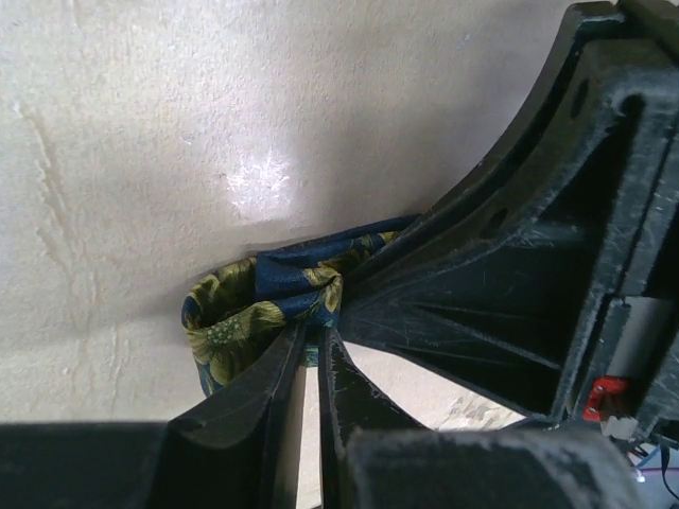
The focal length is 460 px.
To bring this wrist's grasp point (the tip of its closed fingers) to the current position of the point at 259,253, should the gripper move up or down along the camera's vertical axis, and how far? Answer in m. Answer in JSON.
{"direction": "up", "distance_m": 0.025}

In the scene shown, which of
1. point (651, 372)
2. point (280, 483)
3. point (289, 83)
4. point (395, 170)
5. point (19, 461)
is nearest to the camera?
point (19, 461)

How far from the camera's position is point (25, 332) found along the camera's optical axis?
133 mm

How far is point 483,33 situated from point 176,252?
128mm

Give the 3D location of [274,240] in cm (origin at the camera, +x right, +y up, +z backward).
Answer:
(-2.3, 0.5, -15.9)

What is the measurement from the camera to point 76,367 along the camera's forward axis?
14.7cm

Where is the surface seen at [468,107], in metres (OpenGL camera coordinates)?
(0.048, 0.055, -0.171)

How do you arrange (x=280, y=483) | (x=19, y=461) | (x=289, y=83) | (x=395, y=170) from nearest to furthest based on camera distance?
(x=19, y=461)
(x=280, y=483)
(x=289, y=83)
(x=395, y=170)

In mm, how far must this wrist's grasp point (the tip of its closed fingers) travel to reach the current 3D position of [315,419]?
86

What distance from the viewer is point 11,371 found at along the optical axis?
137mm

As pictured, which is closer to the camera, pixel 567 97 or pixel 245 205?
pixel 567 97

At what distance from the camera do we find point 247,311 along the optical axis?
133 mm

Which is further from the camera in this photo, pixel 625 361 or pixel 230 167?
pixel 230 167

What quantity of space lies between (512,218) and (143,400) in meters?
0.14

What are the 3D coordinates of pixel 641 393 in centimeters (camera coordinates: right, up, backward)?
(7.4, -3.4, -11.2)

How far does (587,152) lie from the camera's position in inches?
3.27

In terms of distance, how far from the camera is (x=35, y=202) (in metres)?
0.12

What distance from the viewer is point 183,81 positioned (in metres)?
0.12

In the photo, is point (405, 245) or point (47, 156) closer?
point (47, 156)

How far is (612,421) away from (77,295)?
6.03 inches

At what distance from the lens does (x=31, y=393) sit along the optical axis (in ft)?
0.47

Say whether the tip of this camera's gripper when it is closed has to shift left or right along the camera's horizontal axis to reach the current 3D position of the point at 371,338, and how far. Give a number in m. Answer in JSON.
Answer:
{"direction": "right", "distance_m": 0.020}

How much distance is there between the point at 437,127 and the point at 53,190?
0.12 m

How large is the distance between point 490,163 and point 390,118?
39 millimetres

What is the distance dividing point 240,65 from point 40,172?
60 millimetres

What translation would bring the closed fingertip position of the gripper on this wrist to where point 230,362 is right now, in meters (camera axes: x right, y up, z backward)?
(-0.023, -0.007, 0.014)

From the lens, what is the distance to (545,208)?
9.4cm
